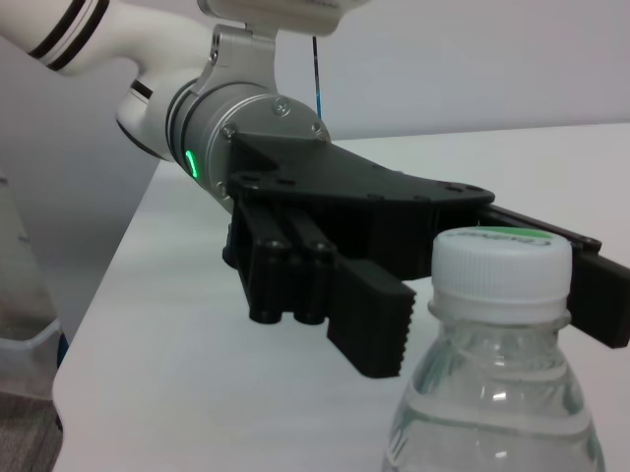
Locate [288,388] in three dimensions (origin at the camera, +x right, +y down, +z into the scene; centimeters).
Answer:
(-2.1, 9.9, 38.8)

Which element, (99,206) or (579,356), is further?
(99,206)

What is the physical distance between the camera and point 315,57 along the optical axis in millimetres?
692

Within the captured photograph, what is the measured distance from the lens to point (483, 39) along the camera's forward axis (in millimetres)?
688

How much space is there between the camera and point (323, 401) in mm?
378

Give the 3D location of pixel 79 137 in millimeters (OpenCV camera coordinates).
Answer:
(-292, -121, 725)

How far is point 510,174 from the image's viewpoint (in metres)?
0.64

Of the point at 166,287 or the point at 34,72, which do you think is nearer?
the point at 166,287

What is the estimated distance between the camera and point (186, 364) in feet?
1.36

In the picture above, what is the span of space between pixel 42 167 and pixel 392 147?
43.3 cm

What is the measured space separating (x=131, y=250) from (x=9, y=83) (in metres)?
0.30

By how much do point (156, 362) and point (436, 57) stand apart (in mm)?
478

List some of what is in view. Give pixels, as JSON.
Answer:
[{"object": "cap", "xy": [502, 260]}]

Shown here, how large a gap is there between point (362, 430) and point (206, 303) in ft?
0.57

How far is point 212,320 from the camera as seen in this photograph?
1.486 ft

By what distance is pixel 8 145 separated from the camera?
0.73 m

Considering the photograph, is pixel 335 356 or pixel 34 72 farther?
pixel 34 72

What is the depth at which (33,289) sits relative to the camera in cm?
103.5
